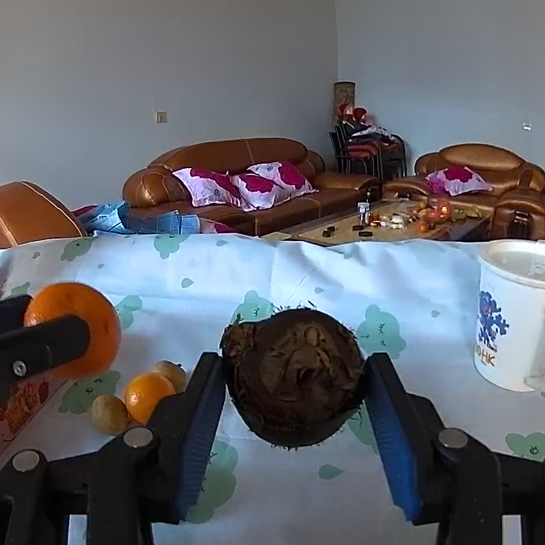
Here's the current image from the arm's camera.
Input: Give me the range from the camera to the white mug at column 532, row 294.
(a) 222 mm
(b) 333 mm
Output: (a)
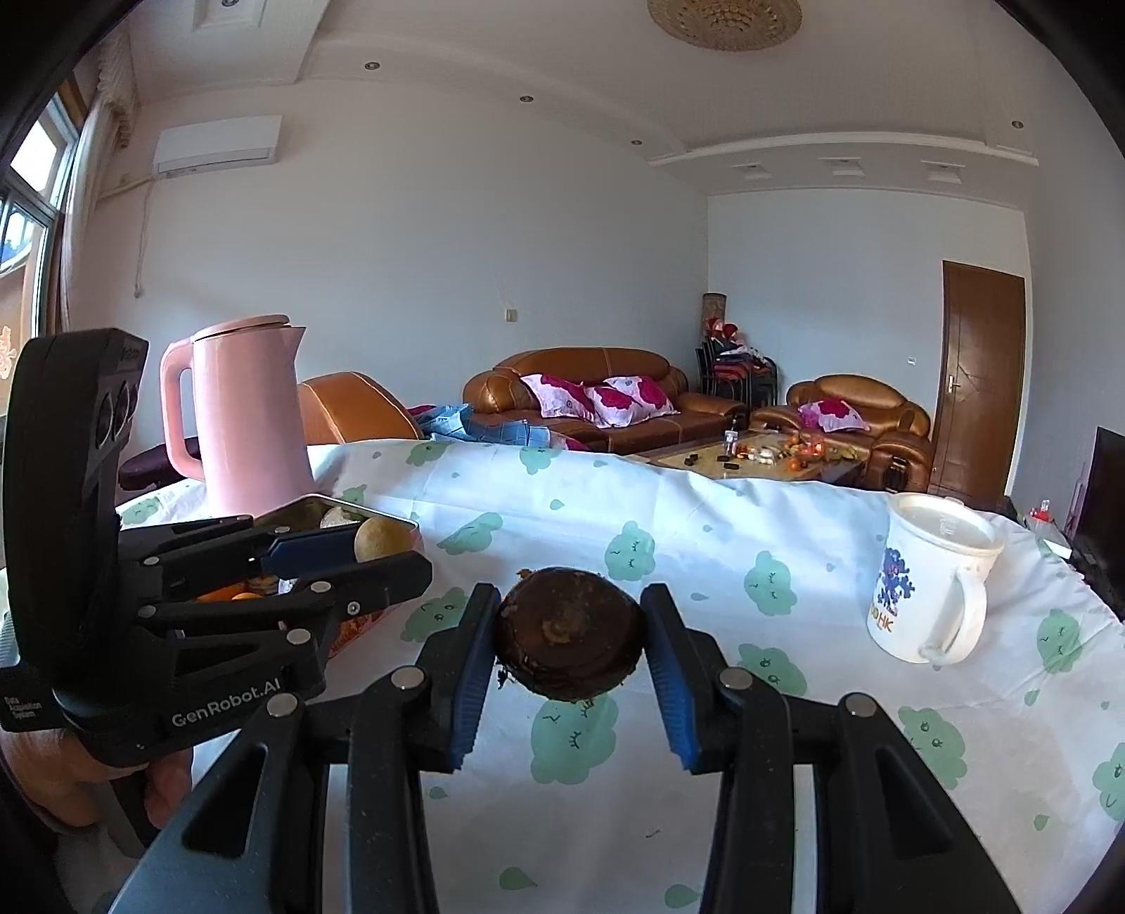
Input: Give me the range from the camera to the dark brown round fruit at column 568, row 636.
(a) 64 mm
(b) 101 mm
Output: (b)
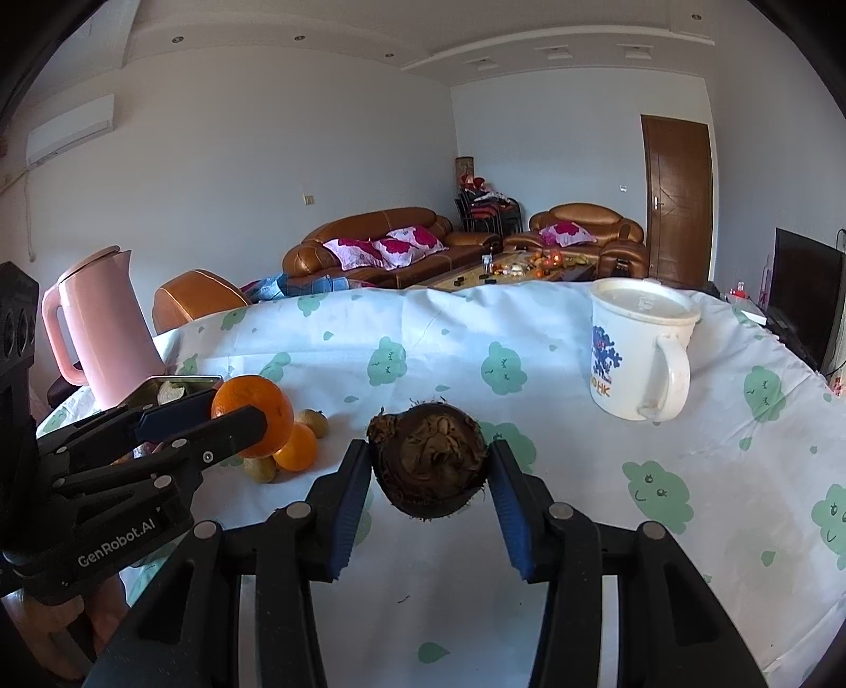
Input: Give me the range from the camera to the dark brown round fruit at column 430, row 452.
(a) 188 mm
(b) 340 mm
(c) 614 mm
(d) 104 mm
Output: (d)
